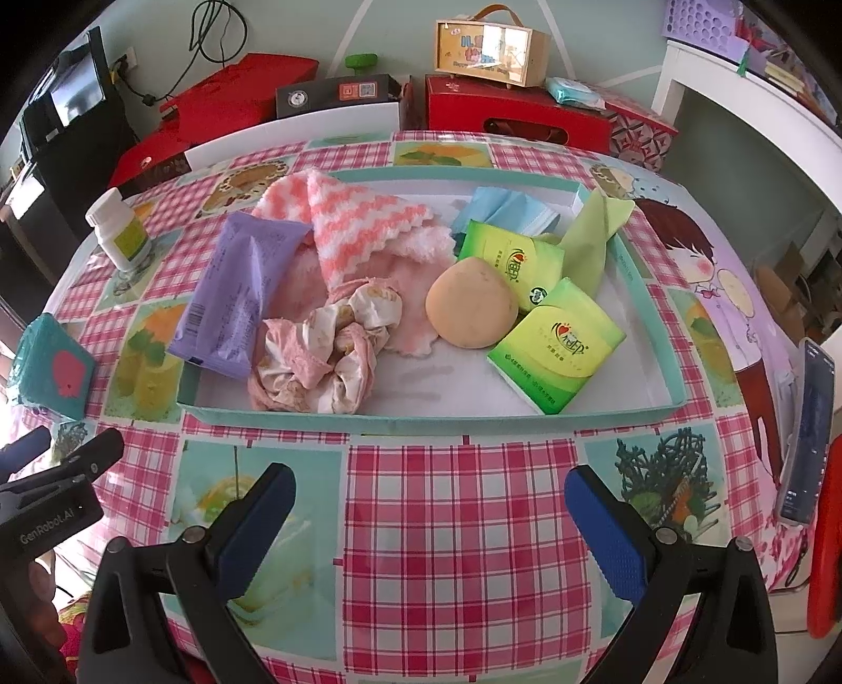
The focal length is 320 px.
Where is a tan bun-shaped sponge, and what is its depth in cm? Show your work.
Pixel: (472, 305)
Edges: (438, 333), (504, 279)
Apparent size = sqrt((504 - 438)^2 + (333 - 279)^2) = 85 px
Real size: about 4.7 cm
Distance = focal length * real size / apparent size = 320 * 4.7 / 85 = 17.7 cm
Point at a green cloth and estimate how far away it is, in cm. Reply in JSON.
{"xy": [603, 214], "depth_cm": 21.3}
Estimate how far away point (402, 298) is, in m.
0.189
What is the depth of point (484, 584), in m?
0.128
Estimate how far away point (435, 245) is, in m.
0.183
